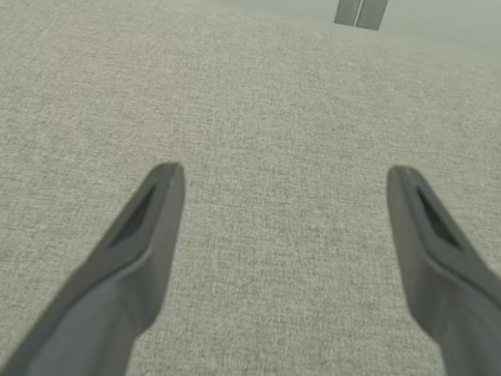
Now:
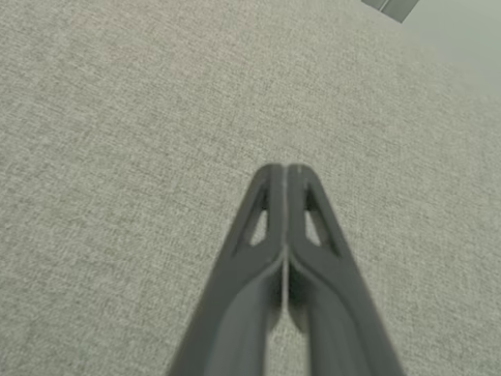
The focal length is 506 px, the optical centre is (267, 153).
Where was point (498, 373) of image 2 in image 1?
out of view
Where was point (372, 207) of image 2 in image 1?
[352, 202]
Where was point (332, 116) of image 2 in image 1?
[301, 132]
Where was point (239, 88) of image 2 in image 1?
[208, 133]
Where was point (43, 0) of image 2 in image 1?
[22, 111]
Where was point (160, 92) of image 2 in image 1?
[137, 158]
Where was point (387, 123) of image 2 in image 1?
[356, 123]
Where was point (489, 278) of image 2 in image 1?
[483, 235]
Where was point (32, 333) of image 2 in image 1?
out of view
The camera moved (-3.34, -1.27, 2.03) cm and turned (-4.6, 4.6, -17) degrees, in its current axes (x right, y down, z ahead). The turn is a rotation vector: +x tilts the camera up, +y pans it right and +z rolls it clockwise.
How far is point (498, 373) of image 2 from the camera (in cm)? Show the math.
In image 1: out of view, so can't triangulate
Depth by eye ≈ 21.0 cm
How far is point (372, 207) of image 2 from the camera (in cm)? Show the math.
In image 1: (352, 202)
Lens distortion: small
Corrected for the turn = (352, 202) rotated by (4.6, -4.6, 17) degrees = (299, 178)
Parallax in x = 299 - 372 = -73 px
Pixels from centre = 299 - 267 = 32 px
Depth = (focal length · move right - pixels from centre · move ahead) / parallax = (506 · (-3.34) - 32 · 2.03) / (-73) = (-1690.04 - 64.96) / (-73) = -1755 / (-73) = 24.0 cm
